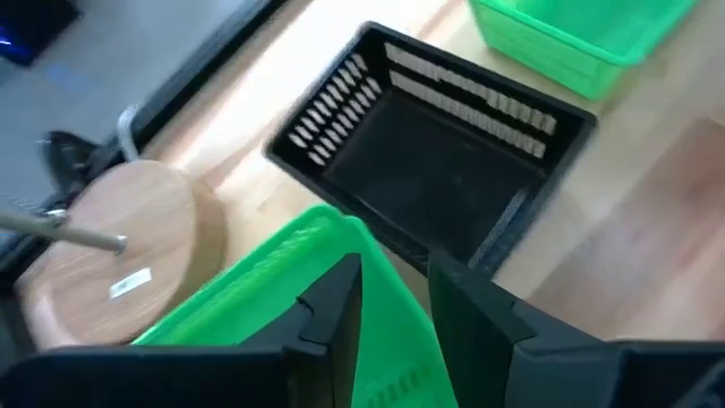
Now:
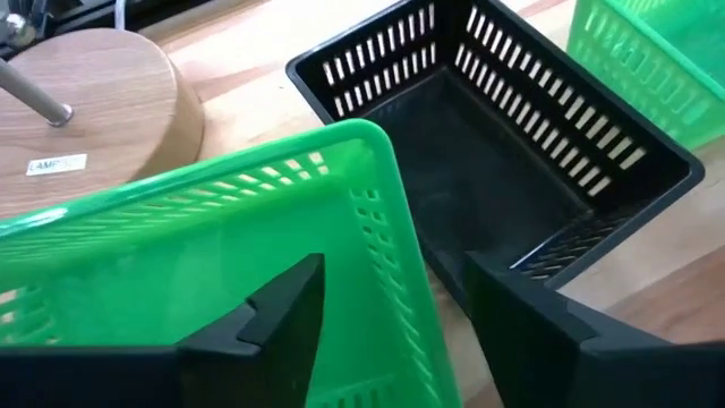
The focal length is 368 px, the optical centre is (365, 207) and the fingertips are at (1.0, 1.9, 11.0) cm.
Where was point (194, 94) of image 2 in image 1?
[205, 188]
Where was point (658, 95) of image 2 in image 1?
[560, 59]
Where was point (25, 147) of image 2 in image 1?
[102, 278]
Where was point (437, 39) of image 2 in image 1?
[371, 73]
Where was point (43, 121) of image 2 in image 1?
[107, 254]
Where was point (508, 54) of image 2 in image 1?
[426, 70]
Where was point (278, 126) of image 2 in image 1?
[276, 189]
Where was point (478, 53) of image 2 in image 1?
[405, 74]
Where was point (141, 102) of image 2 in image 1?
[169, 214]
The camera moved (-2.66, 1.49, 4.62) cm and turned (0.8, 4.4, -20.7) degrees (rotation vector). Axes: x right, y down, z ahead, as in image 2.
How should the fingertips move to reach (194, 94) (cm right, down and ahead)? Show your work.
In image 1: (205, 188)
Lens distortion: small
Corrected for the turn = (205, 188) rotated by (-0.8, -4.4, 20.7) degrees = (188, 130)
Parallax in y = 130 - 94 = 36 px
Pixels from centre = 130 - 207 = -77 px
Depth = (focal length * move down - pixels from centre * move ahead) / parallax = (368 * 1.49 - (-77) * 4.62) / 36 = (548.32 - (-355.74)) / 36 = 904.06 / 36 = 25.1 cm
Right of the camera = (x - centre x) * depth / focal length = (194 - 365) * 25.1 / 368 = -11.7 cm
Down from the camera = (y - centre y) * depth / focal length = (94 - 207) * 25.1 / 368 = -7.7 cm
Offset = (right, down, depth) - fingertips = (-11.7, -7.7, 25.1) - (1.0, 1.9, 11.0) = (-12.7, -9.6, 14.1) cm
Between the fingers? no
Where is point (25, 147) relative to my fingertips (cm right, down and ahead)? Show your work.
In image 1: (102, 278)
Lens distortion: small
Corrected for the turn = (102, 278) rotated by (-0.8, -4.4, 20.7) degrees = (47, 179)
Parallax in y = 179 - 147 = 32 px
Pixels from centre = 179 - 207 = -28 px
Depth = (focal length * move down - pixels from centre * move ahead) / parallax = (368 * 1.49 - (-28) * 4.62) / 32 = (548.32 - (-129.36)) / 32 = 677.68 / 32 = 21.2 cm
Right of the camera: about -19.8 cm
Down from the camera: about -3.5 cm
Offset = (right, down, depth) - fingertips = (-19.8, -3.5, 21.2) - (1.0, 1.9, 11.0) = (-20.8, -5.4, 10.2) cm
Between the fingers? no
